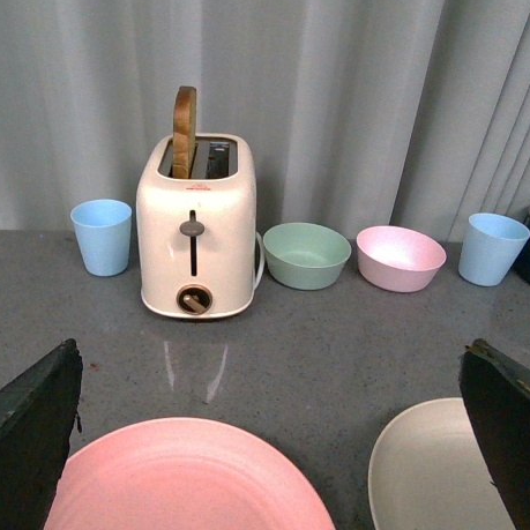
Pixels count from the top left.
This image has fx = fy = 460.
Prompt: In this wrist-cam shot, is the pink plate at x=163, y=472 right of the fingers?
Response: no

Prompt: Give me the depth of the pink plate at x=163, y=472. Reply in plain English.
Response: Roughly 383 mm from the viewpoint.

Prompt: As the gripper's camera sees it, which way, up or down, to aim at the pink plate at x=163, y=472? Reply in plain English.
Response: I'd say down.

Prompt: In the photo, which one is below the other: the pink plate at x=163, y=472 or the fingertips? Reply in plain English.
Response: The pink plate at x=163, y=472 appears below the fingertips in the photo.

